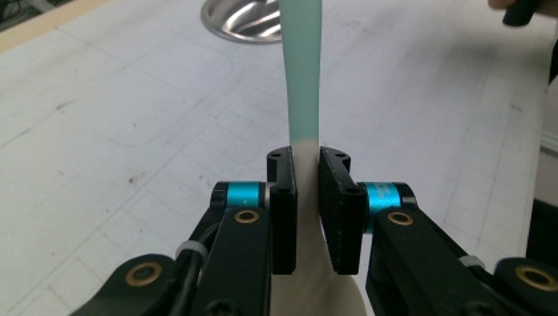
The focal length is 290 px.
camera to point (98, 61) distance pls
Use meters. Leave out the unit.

0.305

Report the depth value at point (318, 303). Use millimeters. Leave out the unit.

93

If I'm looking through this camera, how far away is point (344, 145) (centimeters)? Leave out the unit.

24.3

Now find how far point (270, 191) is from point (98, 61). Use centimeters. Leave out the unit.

31.6

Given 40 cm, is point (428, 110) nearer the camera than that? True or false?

True.

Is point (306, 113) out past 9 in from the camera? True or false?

False.

